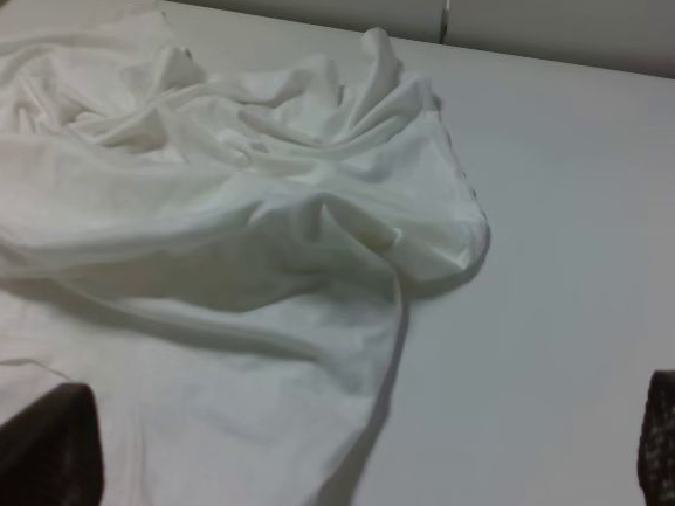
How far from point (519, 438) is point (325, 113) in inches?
12.62

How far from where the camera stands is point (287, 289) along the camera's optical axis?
1.385 ft

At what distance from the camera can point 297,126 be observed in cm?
56.7

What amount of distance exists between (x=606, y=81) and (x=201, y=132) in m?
0.356

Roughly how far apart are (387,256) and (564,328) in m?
0.114

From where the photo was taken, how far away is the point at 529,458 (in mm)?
353

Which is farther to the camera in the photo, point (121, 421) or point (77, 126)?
point (77, 126)

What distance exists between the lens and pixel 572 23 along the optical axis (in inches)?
25.56

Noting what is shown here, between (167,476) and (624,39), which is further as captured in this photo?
(624,39)

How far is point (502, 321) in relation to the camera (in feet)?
1.345

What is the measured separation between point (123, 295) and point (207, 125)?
0.580ft

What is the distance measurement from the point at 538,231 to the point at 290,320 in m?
0.184

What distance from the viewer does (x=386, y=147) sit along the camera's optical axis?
21.36 inches

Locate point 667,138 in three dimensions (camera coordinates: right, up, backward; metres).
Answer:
(0.261, 0.091, -0.560)

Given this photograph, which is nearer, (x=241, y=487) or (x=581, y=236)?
(x=241, y=487)

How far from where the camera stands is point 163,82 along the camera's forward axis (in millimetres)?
590

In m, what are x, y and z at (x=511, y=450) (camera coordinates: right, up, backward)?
(0.088, -0.099, -0.356)

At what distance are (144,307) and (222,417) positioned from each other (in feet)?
0.287

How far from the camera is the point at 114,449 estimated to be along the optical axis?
38.4 centimetres

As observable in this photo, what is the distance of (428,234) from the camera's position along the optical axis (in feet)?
1.526

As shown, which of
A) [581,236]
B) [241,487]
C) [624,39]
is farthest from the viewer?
[624,39]

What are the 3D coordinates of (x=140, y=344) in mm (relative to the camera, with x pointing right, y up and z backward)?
(-120, -56, -433)

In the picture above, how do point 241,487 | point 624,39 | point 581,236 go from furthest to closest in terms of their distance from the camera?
1. point 624,39
2. point 581,236
3. point 241,487
